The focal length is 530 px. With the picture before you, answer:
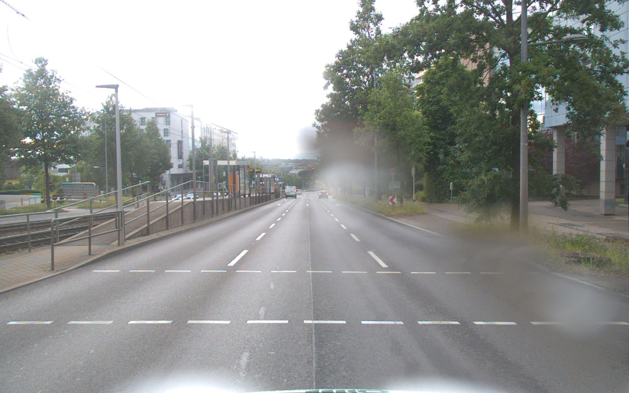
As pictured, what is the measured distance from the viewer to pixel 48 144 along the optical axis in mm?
49474

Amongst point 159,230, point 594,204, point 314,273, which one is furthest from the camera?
point 594,204

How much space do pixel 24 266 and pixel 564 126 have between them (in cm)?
1449

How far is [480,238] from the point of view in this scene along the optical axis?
15928mm

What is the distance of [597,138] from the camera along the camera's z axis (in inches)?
562

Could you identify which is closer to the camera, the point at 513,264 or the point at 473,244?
the point at 513,264

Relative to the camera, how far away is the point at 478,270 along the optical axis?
35.5 ft

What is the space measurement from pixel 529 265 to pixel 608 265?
1.56 m

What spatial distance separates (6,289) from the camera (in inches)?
330

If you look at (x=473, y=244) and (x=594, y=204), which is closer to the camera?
(x=473, y=244)

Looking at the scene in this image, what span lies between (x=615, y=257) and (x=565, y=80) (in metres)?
4.76

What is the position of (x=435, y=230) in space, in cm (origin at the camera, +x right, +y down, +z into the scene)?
(469, 144, 2148)

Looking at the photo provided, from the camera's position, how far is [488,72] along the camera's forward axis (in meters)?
17.5

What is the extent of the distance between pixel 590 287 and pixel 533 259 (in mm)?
2675

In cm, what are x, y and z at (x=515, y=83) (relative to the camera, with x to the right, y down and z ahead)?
(504, -271, 1363)

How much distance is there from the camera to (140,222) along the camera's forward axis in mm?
18103

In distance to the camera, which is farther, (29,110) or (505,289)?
(29,110)

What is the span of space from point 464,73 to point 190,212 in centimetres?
1353

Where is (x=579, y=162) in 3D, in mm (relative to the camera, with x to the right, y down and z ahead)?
(26140, -2975, 53176)

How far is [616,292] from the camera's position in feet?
27.8

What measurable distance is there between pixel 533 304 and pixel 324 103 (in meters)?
43.4

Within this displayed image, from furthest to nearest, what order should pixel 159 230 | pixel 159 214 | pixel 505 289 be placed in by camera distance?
1. pixel 159 214
2. pixel 159 230
3. pixel 505 289

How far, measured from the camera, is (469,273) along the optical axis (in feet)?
34.0
